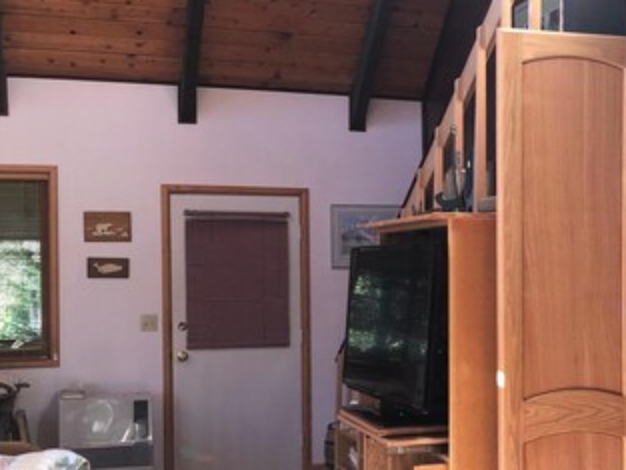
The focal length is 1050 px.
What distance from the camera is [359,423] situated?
3927mm

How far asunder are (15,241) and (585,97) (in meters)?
4.90

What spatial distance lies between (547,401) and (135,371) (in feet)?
15.1

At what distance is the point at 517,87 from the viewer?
2950mm

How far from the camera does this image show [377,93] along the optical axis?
7.69 meters

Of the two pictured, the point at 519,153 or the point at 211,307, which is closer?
the point at 519,153

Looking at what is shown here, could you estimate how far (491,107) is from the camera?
6059 millimetres

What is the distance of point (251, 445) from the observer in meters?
7.38

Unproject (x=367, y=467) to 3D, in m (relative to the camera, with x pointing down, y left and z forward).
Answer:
(0.89, -0.20, 4.00)

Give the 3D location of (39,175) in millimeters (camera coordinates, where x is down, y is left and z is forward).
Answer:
(-375, 1742, 7090)

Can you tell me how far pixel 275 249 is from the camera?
7495 mm

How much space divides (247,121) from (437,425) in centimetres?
412

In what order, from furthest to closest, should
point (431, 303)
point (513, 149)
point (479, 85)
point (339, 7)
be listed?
point (339, 7) > point (479, 85) > point (431, 303) > point (513, 149)

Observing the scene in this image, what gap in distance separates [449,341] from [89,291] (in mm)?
4099

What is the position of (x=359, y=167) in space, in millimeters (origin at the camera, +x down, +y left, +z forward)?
(-487, -336, 7651)

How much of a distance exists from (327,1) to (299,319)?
2173 mm

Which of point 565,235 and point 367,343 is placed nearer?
point 565,235

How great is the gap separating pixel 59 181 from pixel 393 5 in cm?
245

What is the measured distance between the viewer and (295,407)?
24.5ft

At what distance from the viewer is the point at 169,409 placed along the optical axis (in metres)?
7.20

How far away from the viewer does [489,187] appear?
450 cm

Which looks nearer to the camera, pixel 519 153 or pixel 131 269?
pixel 519 153

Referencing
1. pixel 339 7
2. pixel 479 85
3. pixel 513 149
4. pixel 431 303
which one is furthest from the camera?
pixel 339 7
